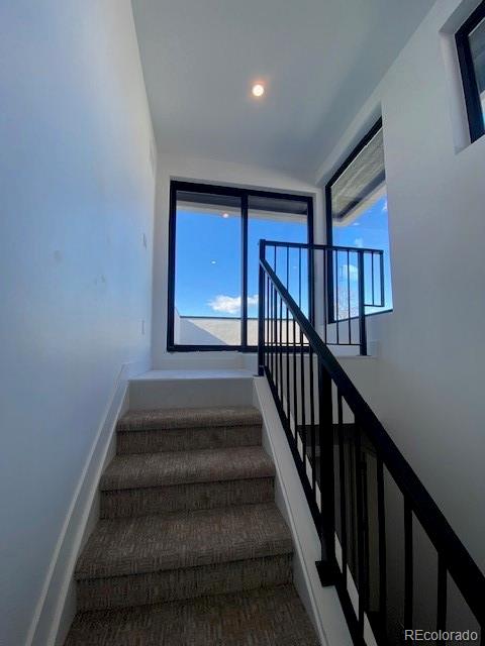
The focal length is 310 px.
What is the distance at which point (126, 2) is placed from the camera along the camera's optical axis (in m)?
2.04

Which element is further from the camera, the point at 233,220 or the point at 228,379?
the point at 233,220

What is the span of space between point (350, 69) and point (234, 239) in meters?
2.04

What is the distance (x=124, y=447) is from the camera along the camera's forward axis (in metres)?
1.76

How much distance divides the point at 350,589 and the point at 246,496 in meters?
0.59

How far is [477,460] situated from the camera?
180 centimetres

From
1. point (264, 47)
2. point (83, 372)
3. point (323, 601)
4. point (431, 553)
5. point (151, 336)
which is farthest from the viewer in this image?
point (151, 336)

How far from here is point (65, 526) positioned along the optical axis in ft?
3.72

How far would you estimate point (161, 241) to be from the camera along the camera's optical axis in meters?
3.76

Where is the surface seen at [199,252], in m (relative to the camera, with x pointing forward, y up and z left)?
(3.95, 0.89, 0.55)

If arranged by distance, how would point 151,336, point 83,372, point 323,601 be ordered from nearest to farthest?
1. point 323,601
2. point 83,372
3. point 151,336

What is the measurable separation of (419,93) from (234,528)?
312 cm

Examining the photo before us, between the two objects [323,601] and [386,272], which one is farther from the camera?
[386,272]

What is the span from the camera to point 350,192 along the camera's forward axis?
371cm

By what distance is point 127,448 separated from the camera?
5.79 ft

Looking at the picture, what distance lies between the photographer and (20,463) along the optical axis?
87 cm

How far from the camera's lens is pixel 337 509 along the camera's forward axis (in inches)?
116

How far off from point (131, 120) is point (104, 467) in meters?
2.31

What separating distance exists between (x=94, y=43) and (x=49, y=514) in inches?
76.9

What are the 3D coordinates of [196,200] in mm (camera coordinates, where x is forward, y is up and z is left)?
(4035, 1593, 596)

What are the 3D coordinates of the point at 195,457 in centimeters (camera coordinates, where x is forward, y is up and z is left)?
(169, -73, 26)

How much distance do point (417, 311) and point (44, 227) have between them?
91.9 inches

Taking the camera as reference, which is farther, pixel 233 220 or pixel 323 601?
pixel 233 220
